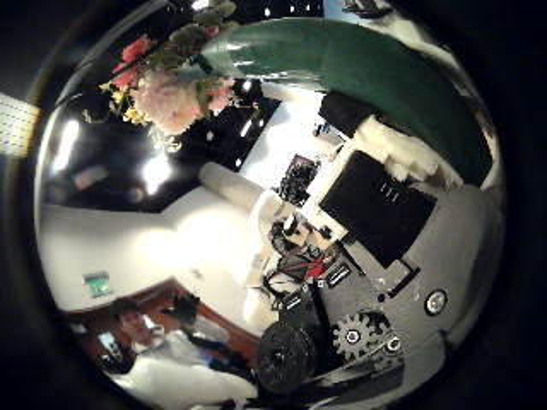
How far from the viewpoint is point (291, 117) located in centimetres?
429.9

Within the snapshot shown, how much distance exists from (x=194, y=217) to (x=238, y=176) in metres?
1.39

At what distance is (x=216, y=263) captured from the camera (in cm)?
180.3

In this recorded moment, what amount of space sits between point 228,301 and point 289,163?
13.404ft

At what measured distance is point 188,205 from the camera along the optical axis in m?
2.65

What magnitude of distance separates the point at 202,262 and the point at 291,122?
16.445 feet

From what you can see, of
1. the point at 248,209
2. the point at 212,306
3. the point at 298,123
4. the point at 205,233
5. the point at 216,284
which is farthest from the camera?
the point at 298,123

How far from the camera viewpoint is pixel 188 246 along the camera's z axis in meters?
1.86

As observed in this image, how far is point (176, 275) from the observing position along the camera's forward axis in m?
1.34

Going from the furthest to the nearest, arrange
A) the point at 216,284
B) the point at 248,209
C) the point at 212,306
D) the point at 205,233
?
1. the point at 248,209
2. the point at 205,233
3. the point at 216,284
4. the point at 212,306

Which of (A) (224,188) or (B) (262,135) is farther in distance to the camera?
(B) (262,135)

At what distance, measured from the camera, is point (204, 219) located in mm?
2485

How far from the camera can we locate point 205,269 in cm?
166.1

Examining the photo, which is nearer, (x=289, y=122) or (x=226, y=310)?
(x=226, y=310)

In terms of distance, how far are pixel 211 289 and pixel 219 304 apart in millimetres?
241

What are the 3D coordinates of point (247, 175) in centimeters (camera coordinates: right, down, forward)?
(-79.7, -95.6, 445.7)

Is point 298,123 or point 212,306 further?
point 298,123

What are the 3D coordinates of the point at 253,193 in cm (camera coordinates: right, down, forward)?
(-35.1, -18.5, 284.7)

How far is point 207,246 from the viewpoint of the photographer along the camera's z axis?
2.01 metres

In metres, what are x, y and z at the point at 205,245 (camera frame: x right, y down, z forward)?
(-1.095, 0.738, 2.024)

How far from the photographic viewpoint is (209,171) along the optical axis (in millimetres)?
3085

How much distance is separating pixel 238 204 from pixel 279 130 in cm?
319.4

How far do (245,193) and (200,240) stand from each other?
52.99 inches
